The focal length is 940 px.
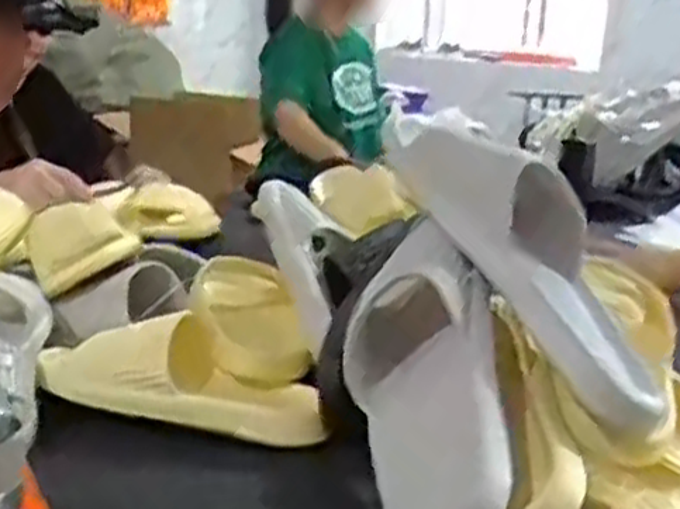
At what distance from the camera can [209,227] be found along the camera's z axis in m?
1.262

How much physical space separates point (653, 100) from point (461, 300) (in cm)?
123.8

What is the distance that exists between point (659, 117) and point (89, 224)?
3.671 ft

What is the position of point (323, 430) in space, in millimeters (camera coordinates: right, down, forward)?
(-12, 127, 677)

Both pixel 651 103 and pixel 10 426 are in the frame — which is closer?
pixel 10 426

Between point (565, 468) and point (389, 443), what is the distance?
11.0 centimetres

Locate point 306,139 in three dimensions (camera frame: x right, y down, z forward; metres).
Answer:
(-0.067, -0.227, 1.864)

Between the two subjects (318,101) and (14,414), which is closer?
(14,414)

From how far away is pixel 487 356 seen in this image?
23.07 inches

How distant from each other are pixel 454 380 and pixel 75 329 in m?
0.405

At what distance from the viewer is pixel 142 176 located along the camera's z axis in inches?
51.43

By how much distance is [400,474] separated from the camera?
1.899ft

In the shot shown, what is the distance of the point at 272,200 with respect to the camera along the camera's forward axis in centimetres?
83.9

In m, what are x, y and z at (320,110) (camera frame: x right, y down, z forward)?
(-0.045, -0.327, 2.137)

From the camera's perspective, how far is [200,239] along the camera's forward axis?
1.276 metres

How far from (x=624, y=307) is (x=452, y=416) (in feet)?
0.844

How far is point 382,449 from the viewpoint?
595 mm

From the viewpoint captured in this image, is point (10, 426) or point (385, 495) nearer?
point (10, 426)

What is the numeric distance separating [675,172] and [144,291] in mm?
1298

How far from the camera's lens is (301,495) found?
556 millimetres

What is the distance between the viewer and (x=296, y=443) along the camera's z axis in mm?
678

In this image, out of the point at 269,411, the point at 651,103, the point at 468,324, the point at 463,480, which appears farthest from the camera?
the point at 651,103

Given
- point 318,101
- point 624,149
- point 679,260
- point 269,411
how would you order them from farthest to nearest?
1. point 318,101
2. point 624,149
3. point 679,260
4. point 269,411
